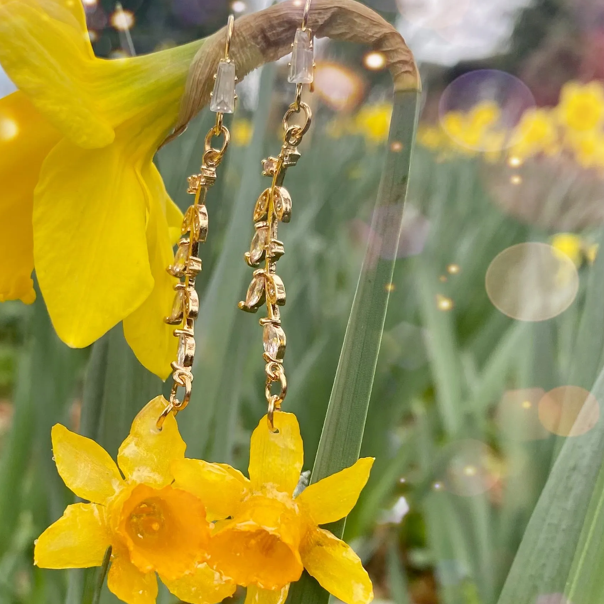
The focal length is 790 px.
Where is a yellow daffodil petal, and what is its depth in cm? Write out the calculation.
Position in the image: (162, 294)
Edges: (153, 166), (153, 371)
Apparent size = 371 - 166 = 205 px
Real size ≈ 3.3 cm
Distance from the camera = focal length * real size / apparent size = 790 * 3.3 / 205 = 12.7 cm
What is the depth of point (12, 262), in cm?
12.9
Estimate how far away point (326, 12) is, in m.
0.11
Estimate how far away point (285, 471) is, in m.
0.11
